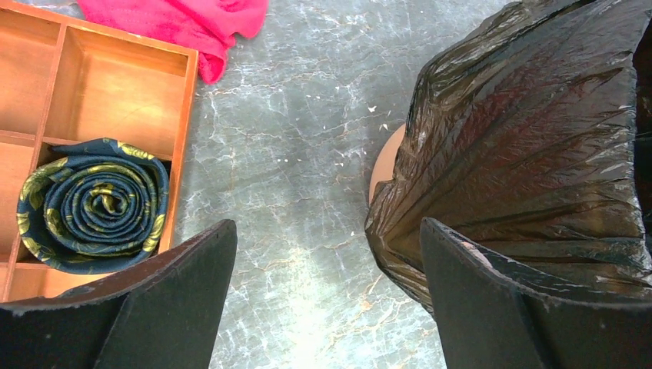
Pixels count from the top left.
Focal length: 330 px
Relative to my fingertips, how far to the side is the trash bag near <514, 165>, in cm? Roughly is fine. Right by 10 centimeters.
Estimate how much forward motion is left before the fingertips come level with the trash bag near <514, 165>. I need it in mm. 34 millimeters.
